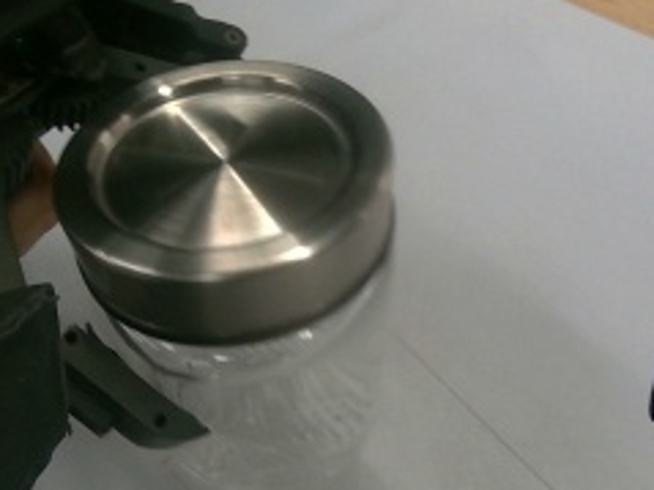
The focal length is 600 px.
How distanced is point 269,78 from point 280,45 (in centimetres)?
32.4

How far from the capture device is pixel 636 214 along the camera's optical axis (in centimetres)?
32.2

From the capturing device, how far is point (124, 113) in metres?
0.13

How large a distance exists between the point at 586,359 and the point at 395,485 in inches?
4.10

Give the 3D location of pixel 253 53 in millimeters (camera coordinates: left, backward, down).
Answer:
(54, -437, -139)

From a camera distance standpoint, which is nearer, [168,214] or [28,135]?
[168,214]

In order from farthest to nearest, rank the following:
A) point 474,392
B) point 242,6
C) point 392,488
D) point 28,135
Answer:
point 242,6
point 474,392
point 392,488
point 28,135

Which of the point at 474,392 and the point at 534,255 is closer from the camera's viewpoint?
the point at 474,392

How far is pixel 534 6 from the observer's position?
46.4 cm

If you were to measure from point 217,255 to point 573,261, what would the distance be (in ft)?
0.80

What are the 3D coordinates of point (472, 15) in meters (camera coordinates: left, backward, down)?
(-0.109, -0.460, -0.174)

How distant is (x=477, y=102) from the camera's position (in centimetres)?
39.1

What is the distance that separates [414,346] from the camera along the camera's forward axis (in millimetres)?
274

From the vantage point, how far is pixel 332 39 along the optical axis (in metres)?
0.45

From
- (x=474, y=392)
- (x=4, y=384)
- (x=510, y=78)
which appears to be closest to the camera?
(x=4, y=384)

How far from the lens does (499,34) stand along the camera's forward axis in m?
0.44

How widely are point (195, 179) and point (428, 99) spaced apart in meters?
0.30

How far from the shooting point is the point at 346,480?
0.769 feet

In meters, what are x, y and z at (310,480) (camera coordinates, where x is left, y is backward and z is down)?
(0.007, -0.232, 0.093)

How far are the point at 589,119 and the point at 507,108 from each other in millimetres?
49

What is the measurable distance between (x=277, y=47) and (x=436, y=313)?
253mm

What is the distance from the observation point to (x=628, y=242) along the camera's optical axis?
31.0 cm

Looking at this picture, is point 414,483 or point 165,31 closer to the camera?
point 165,31
